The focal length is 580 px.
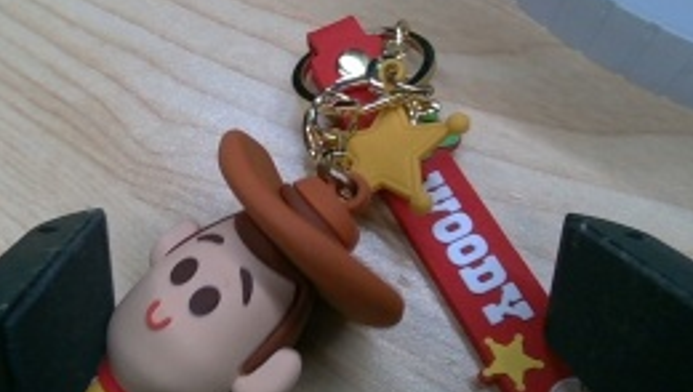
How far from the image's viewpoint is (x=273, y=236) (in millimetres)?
89

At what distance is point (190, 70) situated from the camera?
0.439ft

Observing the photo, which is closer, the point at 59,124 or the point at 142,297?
the point at 142,297

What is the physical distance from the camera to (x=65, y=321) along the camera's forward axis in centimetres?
6.9

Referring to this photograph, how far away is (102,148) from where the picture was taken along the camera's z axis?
12.3 centimetres

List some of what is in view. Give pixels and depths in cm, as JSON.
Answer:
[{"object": "yellow star charm", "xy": [395, 153], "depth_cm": 11.4}, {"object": "cowboy keychain", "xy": [254, 294], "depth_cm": 9.0}, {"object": "red strap", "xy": [505, 334], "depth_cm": 10.3}]

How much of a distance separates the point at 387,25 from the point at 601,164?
0.057 meters

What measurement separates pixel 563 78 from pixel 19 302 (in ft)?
0.391

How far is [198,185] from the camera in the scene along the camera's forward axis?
0.393ft

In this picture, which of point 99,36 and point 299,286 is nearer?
point 299,286

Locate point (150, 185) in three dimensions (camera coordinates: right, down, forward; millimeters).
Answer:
(-41, -2, 119)

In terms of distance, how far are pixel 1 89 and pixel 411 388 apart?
0.372 feet

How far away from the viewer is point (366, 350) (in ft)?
0.344

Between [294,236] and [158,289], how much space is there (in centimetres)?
2.2

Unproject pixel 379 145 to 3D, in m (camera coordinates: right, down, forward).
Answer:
(0.006, -0.010, 0.115)

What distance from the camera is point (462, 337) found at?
10.7 cm

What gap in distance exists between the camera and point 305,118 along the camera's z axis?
119 mm

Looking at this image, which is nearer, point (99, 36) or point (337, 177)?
point (337, 177)
